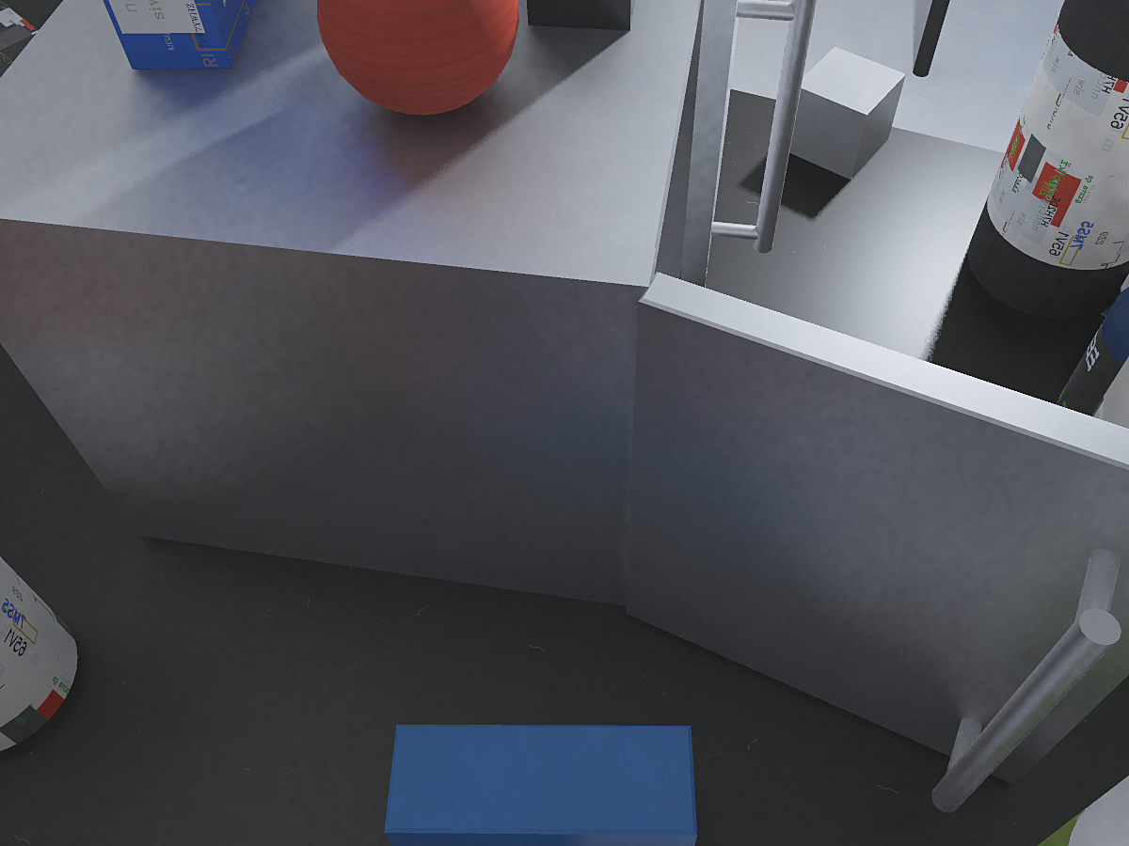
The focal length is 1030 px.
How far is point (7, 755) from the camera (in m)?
0.463
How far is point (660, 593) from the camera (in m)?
0.459
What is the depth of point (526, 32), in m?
0.401
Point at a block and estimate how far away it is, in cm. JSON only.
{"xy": [542, 786], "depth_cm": 38.8}
